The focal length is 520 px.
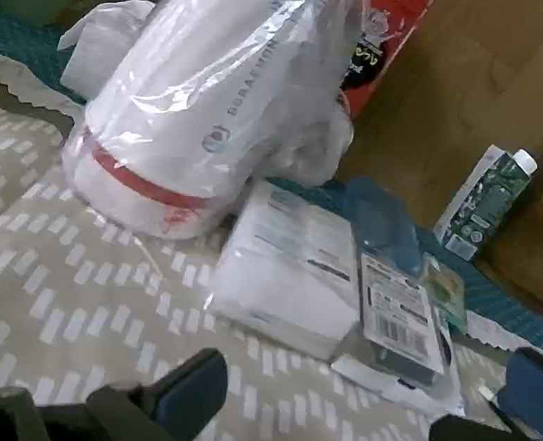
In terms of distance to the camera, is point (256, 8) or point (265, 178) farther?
point (265, 178)

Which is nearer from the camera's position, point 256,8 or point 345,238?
point 256,8

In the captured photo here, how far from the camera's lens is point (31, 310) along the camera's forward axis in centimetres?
16.4

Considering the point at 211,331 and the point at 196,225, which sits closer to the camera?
the point at 211,331

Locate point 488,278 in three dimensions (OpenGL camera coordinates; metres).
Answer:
(0.217, -0.059, -0.493)

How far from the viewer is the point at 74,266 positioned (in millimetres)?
196

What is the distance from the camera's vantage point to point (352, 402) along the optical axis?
209 mm

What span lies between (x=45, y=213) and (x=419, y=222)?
17.92 inches

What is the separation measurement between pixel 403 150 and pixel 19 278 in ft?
1.477

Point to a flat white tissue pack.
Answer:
(285, 272)

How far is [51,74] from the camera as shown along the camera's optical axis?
1.101 feet

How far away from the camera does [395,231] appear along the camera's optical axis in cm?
35.6

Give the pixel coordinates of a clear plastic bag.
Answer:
[215, 70]

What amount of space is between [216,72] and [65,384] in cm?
13.6

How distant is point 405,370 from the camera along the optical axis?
21.1 cm

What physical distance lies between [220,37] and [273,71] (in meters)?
0.029

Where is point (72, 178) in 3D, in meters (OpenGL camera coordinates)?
(-0.095, 0.019, -0.234)

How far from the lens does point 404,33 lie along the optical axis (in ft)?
1.295

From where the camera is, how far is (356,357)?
211mm

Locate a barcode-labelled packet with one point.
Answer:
(403, 321)
